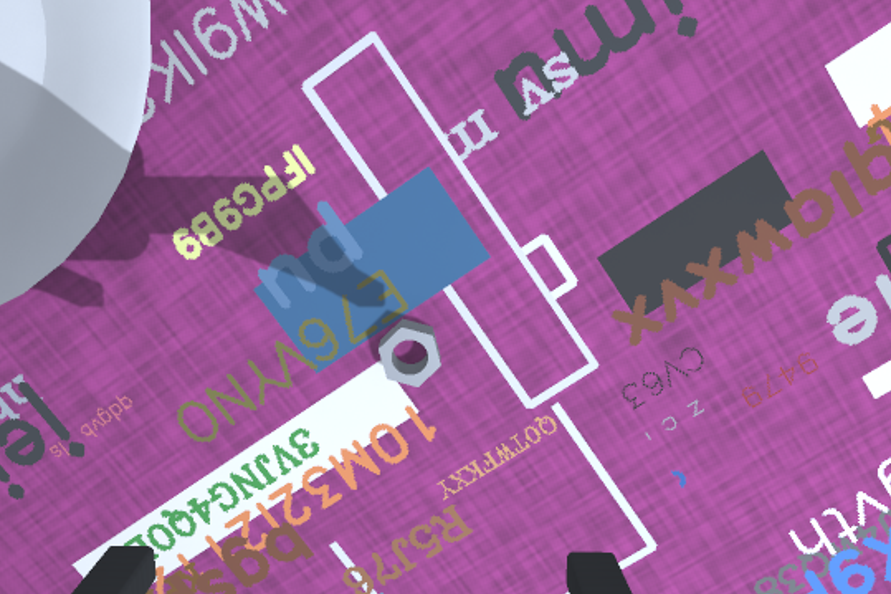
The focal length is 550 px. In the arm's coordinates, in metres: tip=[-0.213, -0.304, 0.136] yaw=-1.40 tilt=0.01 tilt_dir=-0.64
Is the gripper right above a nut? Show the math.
Nut: pixel (410, 369)
Where the gripper would land: (390, 376)
Offset right in the picture ≈ 0.008 m
Offset up in the picture ≈ 0.005 m
Picture right, in the arm's axes = (cos(yaw), sin(yaw)) = (cos(-1.40), sin(-1.40)) = (0.170, -0.985)
Picture up, in the arm's axes = (-sin(yaw), cos(yaw)) = (0.985, 0.170)
Move = offset right × picture right + offset up × picture up = 0.008 × (0.170, -0.985) + 0.005 × (0.985, 0.170) = (0.006, -0.007) m
Goal = tip + move = (-0.213, -0.304) + (0.006, -0.007) = (-0.207, -0.311) m
Distance to move = √(0.006² + (-0.007)²) = 0.009 m
Lined up (within 0.02 m)? 0.009 < 0.02, so yes
